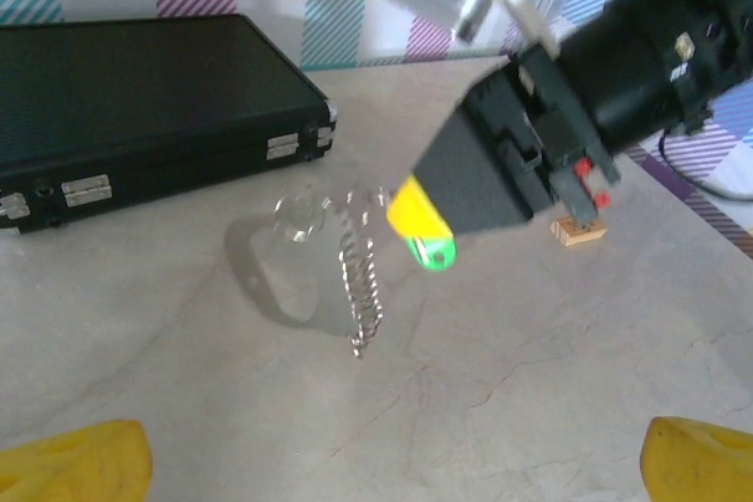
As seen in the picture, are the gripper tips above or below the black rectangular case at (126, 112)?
The gripper tips appear below the black rectangular case at (126, 112) in the picture.
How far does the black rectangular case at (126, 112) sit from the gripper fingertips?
The gap is 0.404 metres.
